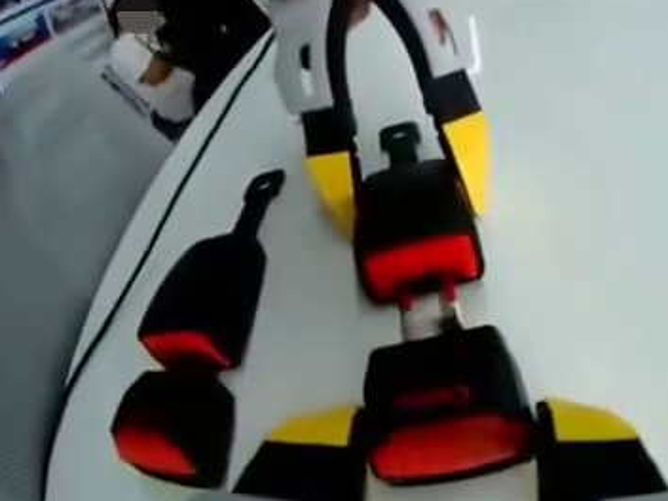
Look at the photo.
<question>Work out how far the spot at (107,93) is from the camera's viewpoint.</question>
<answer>37.4 centimetres</answer>
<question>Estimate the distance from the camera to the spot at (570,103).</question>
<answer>23.4 centimetres</answer>
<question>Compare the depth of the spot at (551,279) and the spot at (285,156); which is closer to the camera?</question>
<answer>the spot at (551,279)</answer>
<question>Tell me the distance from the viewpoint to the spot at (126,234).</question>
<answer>32.0 centimetres</answer>
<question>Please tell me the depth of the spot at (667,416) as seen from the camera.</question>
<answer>9.1 centimetres</answer>
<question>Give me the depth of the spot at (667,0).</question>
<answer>35.9 centimetres</answer>
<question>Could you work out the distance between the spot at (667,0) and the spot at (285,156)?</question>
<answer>61.1 centimetres</answer>
